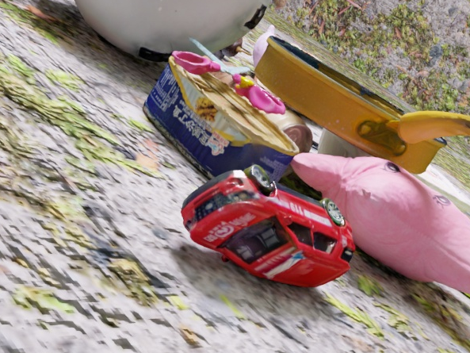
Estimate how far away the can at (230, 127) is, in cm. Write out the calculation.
Edges: (153, 86), (287, 167)
True span ≈ 12.4 cm
Span in the image = √((287 - 153)² + (167 - 86)²) = 157 px
Focal length ≈ 730 px
Depth = focal length × true span / span in the image = 730 × 12.4 / 157 = 57.7 cm
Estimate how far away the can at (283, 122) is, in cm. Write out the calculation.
Edges: (224, 73), (285, 176)
True span ≈ 10.7 cm
Span in the image = √((285 - 224)² + (176 - 73)²) = 120 px
Depth = focal length × true span / span in the image = 730 × 10.7 / 120 = 65.1 cm
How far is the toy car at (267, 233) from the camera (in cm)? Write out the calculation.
Edges: (192, 191), (350, 267)
True span ≈ 10.0 cm
Span in the image = √((350 - 192)² + (267 - 191)²) = 175 px
Depth = focal length × true span / span in the image = 730 × 10.0 / 175 = 41.7 cm
